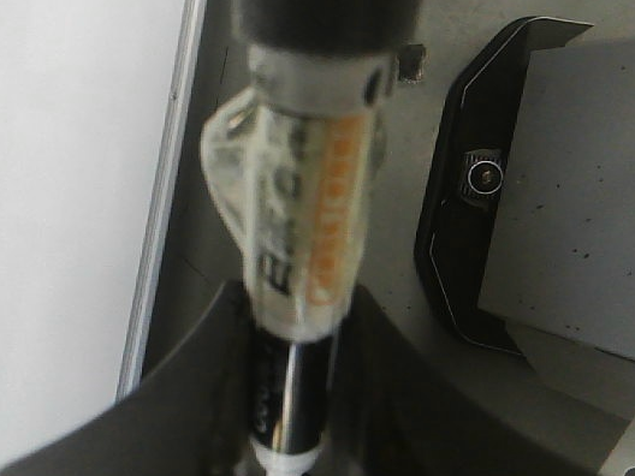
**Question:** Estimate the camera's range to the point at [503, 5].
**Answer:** 0.992 m or so.

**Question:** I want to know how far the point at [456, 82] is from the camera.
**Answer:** Close to 0.997 m.

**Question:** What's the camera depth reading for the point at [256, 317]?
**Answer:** Somewhere near 0.107 m.

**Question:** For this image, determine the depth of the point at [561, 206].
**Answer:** It's 0.684 m away.

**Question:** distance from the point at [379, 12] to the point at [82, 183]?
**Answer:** I'd say 0.337 m.

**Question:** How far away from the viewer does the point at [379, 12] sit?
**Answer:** The depth is 0.063 m.

